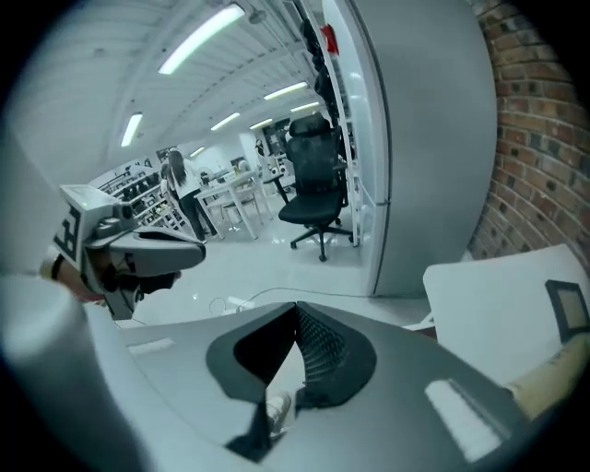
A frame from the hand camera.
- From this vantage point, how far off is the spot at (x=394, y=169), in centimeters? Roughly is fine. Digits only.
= 38
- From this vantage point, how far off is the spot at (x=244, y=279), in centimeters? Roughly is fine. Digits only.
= 127
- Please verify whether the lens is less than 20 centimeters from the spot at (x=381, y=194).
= Nope.
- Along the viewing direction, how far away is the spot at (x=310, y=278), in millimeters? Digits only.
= 1095
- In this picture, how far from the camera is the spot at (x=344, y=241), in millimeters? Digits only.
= 1333
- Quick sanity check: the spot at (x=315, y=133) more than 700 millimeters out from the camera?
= Yep.
